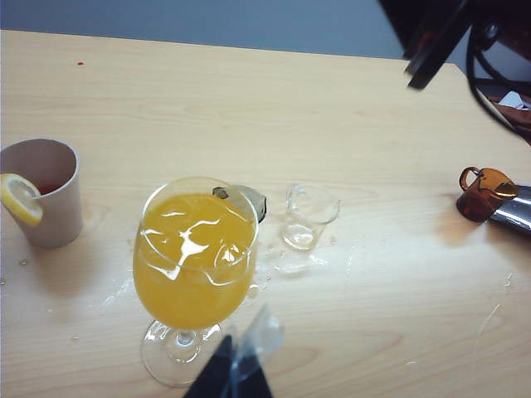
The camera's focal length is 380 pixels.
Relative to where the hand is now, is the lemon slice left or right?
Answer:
Left!
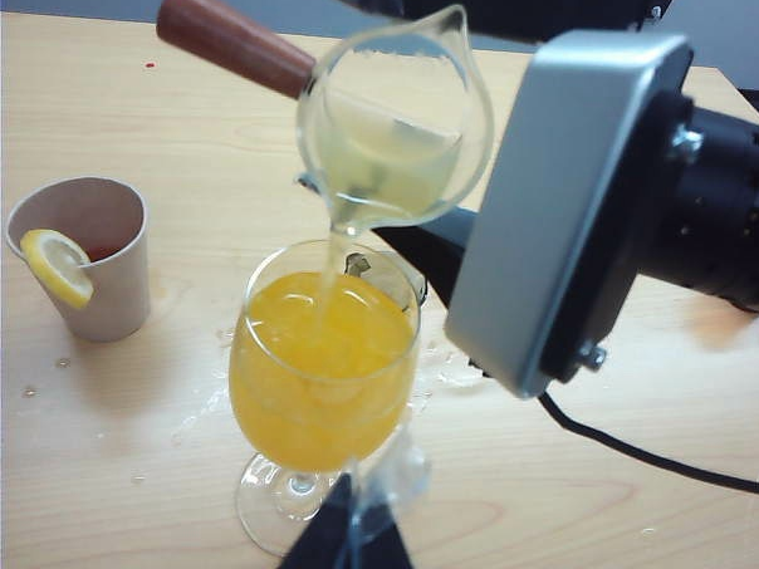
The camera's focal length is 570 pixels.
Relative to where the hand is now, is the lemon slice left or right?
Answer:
Left!
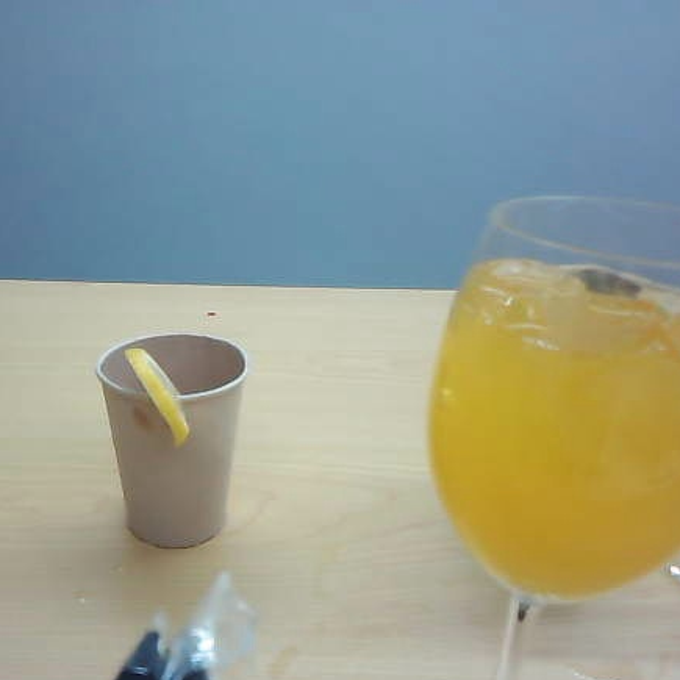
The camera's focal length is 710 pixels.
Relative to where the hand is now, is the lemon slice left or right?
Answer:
Left!
